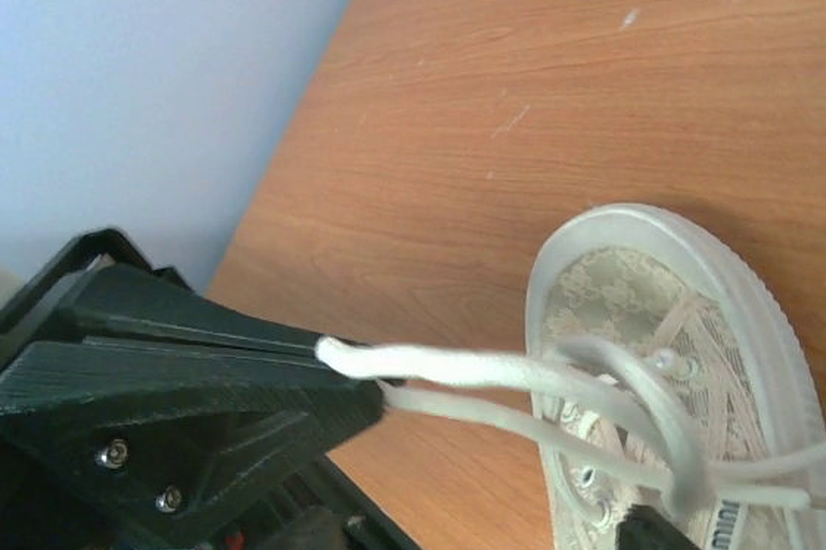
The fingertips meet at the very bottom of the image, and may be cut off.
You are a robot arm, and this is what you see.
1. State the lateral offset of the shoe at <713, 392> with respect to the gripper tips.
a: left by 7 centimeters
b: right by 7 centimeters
b: right by 7 centimeters
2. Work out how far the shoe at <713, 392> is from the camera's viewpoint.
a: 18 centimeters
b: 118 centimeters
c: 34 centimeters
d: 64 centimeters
a: 18 centimeters
